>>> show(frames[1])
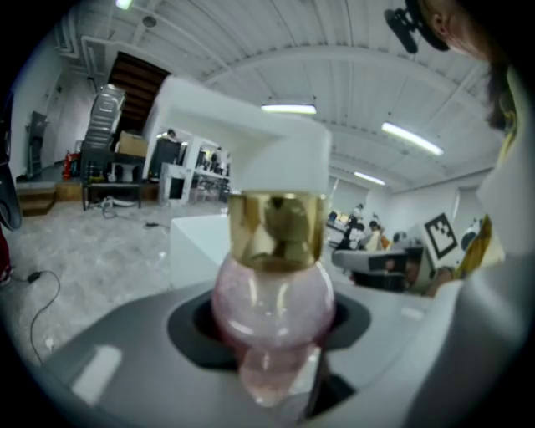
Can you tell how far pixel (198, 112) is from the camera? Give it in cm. 7 centimetres
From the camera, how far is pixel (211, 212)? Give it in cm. 260 centimetres
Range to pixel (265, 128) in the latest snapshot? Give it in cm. 7 centimetres
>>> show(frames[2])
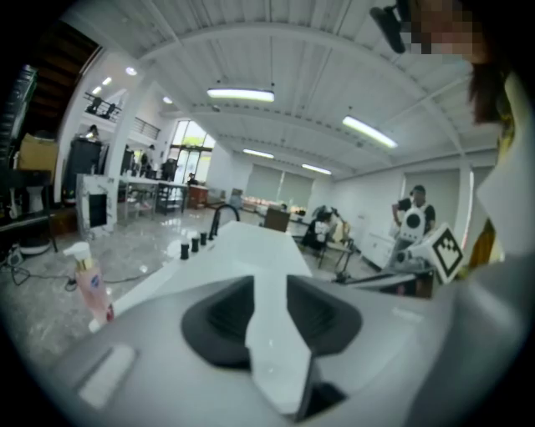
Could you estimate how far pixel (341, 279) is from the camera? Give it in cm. 152 centimetres
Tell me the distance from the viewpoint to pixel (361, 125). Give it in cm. 155 centimetres
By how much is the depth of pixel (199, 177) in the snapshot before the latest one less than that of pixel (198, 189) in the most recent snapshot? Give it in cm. 98 centimetres
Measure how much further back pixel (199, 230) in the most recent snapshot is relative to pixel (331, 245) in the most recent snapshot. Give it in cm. 39 centimetres
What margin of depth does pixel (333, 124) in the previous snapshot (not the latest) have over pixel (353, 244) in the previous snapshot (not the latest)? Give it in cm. 33 centimetres
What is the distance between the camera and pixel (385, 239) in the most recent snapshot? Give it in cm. 216 centimetres
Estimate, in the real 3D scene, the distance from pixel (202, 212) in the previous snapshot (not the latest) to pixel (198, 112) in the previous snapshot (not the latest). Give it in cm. 267 centimetres
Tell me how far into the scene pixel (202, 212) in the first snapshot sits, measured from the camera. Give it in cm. 239 centimetres
